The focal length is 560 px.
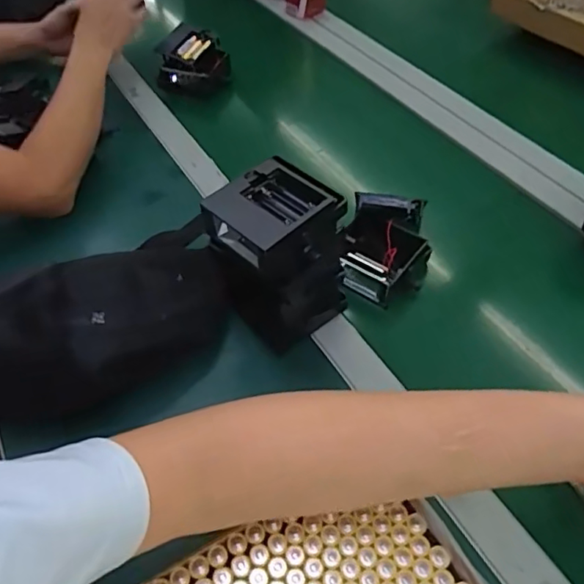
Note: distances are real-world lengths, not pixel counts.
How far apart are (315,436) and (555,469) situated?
0.492 feet

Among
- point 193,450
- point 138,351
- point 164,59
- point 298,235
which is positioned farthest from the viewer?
point 164,59

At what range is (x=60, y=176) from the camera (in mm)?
663

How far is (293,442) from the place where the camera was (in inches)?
13.81

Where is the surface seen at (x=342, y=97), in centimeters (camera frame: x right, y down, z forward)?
(10.4, -40.7, 113.4)

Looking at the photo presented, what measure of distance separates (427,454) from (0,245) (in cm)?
57.8

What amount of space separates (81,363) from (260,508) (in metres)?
0.235

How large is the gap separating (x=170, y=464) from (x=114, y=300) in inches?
8.74

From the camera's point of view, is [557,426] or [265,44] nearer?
[557,426]

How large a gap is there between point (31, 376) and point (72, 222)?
267mm

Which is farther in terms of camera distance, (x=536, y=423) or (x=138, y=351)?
(x=138, y=351)

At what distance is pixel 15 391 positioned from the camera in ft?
1.655

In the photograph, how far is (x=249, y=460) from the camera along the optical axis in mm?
344

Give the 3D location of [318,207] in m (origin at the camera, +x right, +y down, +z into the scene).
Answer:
(0.022, -0.071, 0.454)

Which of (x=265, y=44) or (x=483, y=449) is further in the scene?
(x=265, y=44)

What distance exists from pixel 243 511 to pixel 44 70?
0.886 metres

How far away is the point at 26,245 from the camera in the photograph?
2.241ft

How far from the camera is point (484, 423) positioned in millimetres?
358

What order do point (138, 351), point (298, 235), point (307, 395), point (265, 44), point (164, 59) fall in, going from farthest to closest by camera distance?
1. point (265, 44)
2. point (164, 59)
3. point (138, 351)
4. point (298, 235)
5. point (307, 395)

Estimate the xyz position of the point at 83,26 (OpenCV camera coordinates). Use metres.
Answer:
(-0.315, -0.401, 0.803)

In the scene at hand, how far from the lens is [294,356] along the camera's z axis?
1.867 ft

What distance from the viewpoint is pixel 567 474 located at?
36.0 cm

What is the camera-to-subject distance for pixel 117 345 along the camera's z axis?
0.513 m
